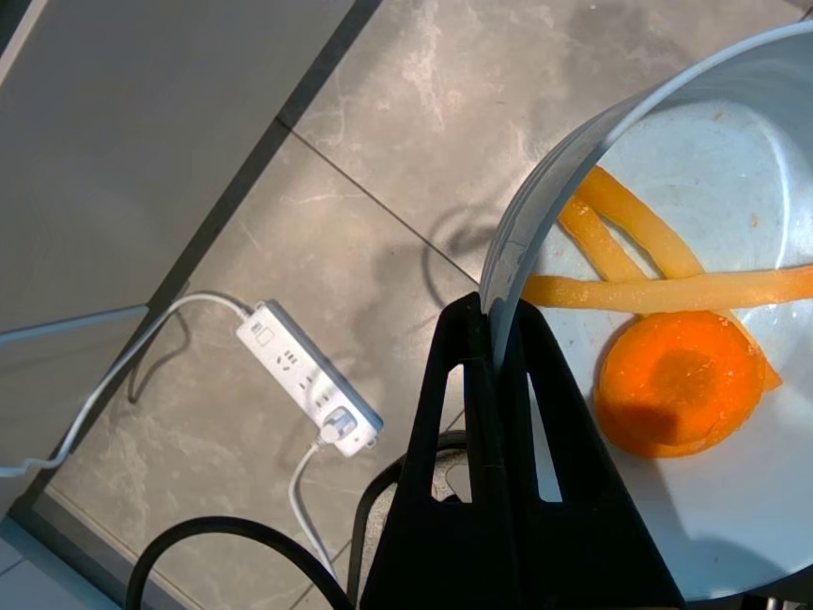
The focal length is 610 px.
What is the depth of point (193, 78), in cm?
46.6
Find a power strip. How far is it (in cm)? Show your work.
Location: (271, 334)
Edges: (252, 313), (369, 445)
Apparent span = √((369 − 252)² + (445 − 313)²) = 176 px
True span ≈ 21.6 cm
Depth = focal length × true span / apparent span = 610 × 21.6 / 176 = 74.9 cm
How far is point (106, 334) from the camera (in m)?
0.639
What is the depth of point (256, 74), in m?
0.536
